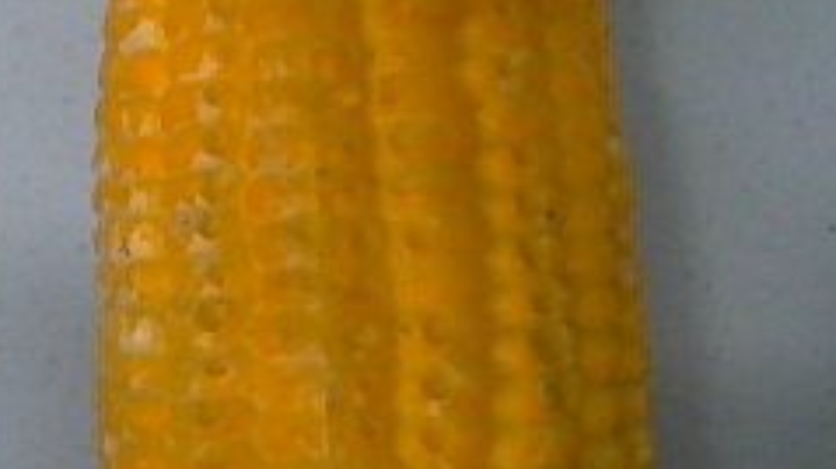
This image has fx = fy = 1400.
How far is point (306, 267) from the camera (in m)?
0.106
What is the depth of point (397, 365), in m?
0.107
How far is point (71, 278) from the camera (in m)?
0.151
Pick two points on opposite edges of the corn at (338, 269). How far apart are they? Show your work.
Physical span ≈ 4.4 cm
Opposite edges: (100, 278), (631, 258)
Span in the image = √((631 − 100)² + (278 − 258)²) = 531 px
